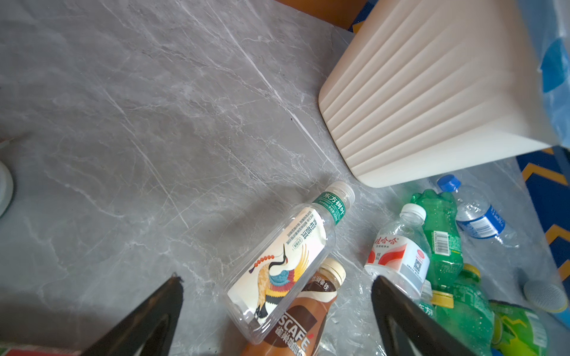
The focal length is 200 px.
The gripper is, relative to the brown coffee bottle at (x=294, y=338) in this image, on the left.
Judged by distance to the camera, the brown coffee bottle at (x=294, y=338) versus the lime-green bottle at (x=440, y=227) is closer.
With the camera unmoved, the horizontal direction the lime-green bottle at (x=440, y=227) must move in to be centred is left.
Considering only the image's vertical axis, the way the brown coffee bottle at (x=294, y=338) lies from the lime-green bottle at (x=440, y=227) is down.
